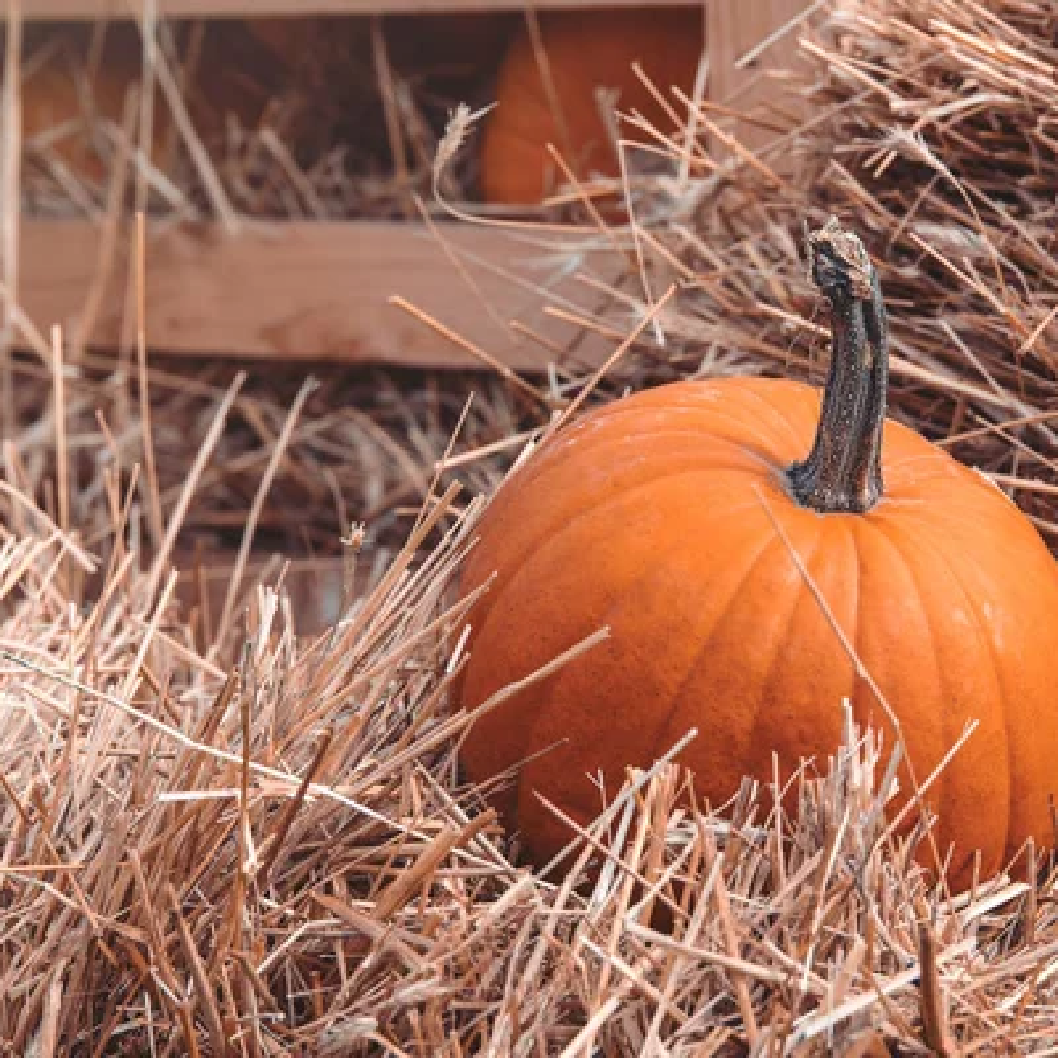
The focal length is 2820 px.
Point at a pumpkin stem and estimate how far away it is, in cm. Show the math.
Location: (847, 382)
Edges: (845, 511), (850, 234)
Size in pixels = sqrt((850 - 845)^2 + (511 - 234)^2) = 277 px
Real size: about 10.9 cm
Distance = focal length * real size / size in pixels = 2820 * 10.9 / 277 = 111.0 cm
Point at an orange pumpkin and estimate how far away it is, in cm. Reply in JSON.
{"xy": [757, 620], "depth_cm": 108.3}
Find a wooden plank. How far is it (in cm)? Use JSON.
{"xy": [292, 292], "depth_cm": 179.8}
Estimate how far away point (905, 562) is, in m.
1.098
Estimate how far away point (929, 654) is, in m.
1.088
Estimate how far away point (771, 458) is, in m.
1.156
